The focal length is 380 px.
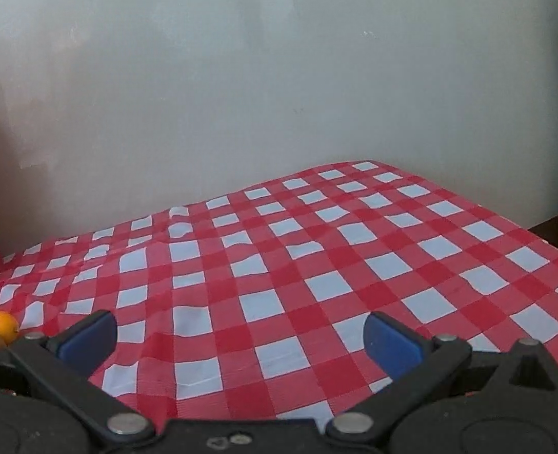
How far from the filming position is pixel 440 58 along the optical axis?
0.603 metres

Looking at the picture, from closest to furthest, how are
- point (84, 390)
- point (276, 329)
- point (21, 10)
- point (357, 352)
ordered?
point (84, 390)
point (357, 352)
point (276, 329)
point (21, 10)

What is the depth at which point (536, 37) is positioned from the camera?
64.7cm

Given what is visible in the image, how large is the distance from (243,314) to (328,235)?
13.4cm

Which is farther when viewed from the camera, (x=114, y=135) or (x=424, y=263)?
(x=114, y=135)

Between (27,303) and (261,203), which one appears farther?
(261,203)

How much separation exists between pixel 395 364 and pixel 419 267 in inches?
8.80

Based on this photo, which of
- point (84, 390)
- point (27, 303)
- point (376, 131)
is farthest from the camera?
point (376, 131)

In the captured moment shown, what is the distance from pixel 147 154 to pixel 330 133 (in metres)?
0.284

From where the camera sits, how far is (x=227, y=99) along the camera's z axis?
0.534 meters

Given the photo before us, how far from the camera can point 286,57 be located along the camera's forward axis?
53.5cm

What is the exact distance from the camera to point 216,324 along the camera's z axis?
0.292 meters

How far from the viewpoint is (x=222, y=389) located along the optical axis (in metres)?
0.228

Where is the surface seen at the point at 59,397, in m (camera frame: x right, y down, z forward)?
(-0.040, 0.033, 0.058)

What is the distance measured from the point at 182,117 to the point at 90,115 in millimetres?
137

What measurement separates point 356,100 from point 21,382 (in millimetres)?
601

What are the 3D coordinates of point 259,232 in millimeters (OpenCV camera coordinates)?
(-22, 7, 428)

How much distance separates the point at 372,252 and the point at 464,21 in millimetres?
549

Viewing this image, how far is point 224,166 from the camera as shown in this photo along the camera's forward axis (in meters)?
0.566

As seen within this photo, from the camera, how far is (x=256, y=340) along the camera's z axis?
26.8 cm

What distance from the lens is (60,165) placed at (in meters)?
0.493

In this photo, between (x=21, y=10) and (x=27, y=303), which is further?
(x=21, y=10)

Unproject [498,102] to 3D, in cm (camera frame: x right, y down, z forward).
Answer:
(46.2, -25.3, 66.9)
